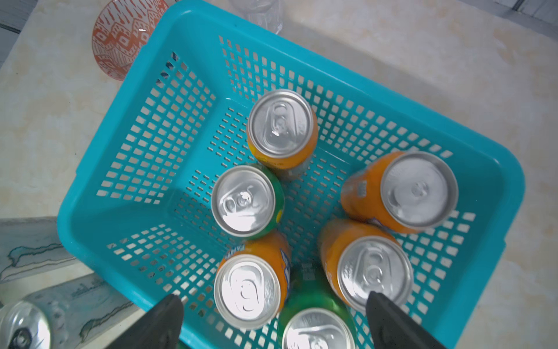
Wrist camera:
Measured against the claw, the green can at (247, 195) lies left.
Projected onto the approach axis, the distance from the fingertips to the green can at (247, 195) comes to 81 mm.
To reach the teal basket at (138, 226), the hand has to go left.
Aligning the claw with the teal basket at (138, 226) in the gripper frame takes 167 mm left and 60 mm down.
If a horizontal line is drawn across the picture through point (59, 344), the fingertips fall above it.
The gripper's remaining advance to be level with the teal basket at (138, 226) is 127 mm.
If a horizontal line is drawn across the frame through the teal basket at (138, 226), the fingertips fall below it.
